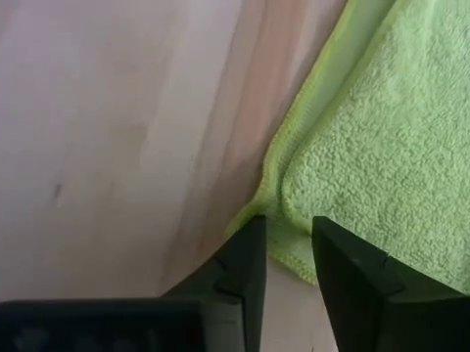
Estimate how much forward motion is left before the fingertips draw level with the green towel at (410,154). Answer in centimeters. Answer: Looks like 3.3 cm.
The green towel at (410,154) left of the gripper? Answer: no
